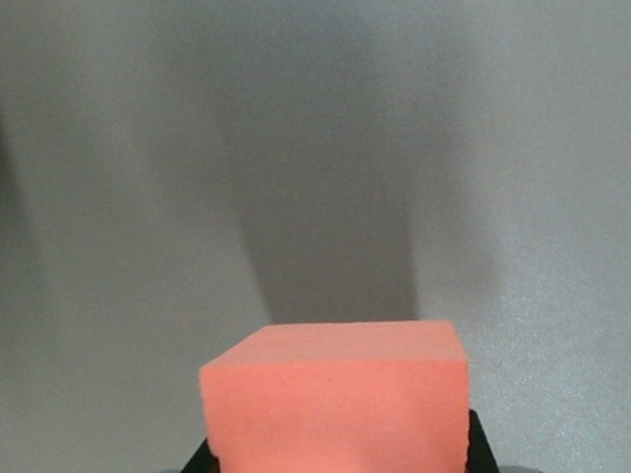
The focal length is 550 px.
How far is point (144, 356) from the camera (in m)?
0.258
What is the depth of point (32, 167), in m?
0.254
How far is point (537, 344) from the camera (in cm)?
24.1
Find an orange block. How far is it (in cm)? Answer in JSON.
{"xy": [336, 422], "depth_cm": 12.0}
